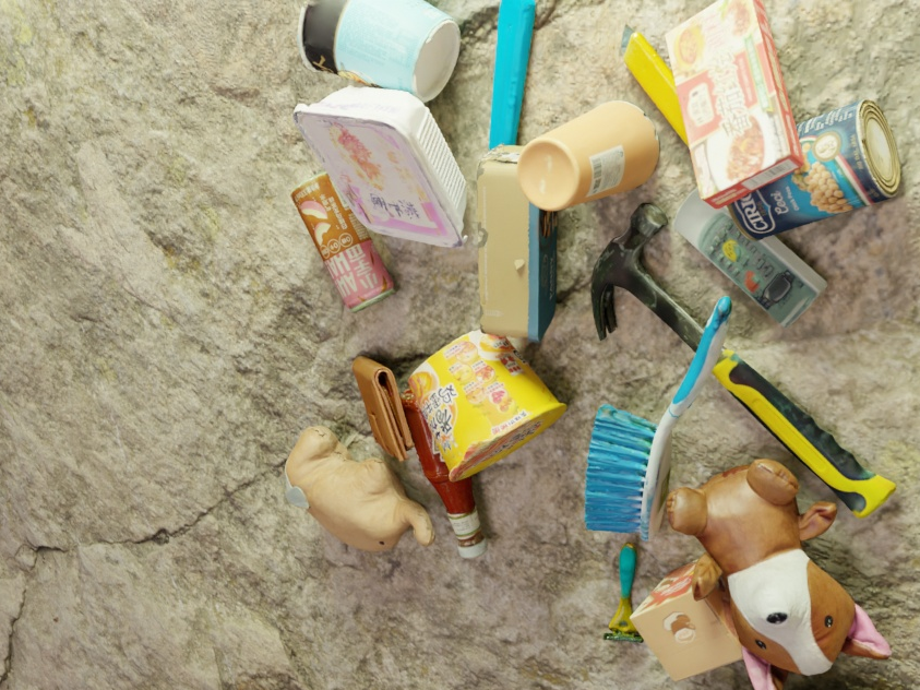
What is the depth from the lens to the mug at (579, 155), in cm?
83.2
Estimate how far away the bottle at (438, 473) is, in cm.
111.9
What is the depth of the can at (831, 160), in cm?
75.2
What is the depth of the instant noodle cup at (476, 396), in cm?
100.3
